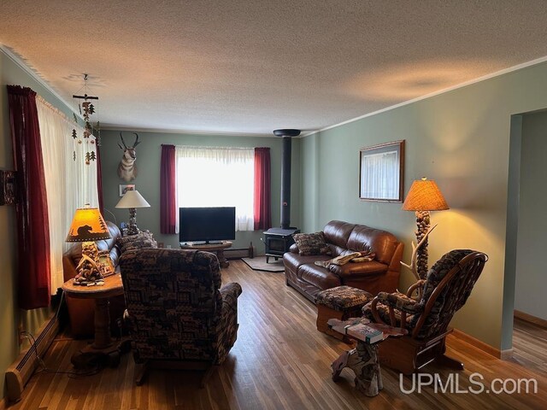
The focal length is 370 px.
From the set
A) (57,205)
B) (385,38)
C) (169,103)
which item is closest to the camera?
(385,38)

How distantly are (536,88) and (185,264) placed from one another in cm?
310

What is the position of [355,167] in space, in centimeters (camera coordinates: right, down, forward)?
(128, -58, 575)

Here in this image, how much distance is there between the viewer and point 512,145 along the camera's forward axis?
10.6 ft

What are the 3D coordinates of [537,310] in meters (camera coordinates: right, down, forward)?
(2.97, 1.19, 4.15)

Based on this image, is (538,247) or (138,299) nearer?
(138,299)

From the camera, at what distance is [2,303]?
2.60 metres

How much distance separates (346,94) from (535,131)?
2.12 metres

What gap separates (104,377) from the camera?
2945mm

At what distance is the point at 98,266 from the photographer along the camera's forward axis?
10.9ft

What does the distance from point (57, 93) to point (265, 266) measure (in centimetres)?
418

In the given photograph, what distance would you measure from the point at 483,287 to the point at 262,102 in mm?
3126

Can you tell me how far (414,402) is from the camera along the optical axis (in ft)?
8.63

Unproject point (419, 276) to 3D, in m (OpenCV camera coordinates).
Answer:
(1.49, 0.73, 3.77)

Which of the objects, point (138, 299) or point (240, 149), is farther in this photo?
point (240, 149)

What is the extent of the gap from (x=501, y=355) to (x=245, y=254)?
16.5ft

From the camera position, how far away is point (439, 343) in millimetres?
3199

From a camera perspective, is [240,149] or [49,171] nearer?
[49,171]

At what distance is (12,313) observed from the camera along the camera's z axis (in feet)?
9.04

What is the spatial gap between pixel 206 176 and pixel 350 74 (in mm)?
4443

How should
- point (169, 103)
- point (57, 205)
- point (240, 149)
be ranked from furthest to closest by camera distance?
point (240, 149)
point (169, 103)
point (57, 205)

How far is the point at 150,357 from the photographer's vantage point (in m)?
2.87

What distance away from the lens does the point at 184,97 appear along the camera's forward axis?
4.30m
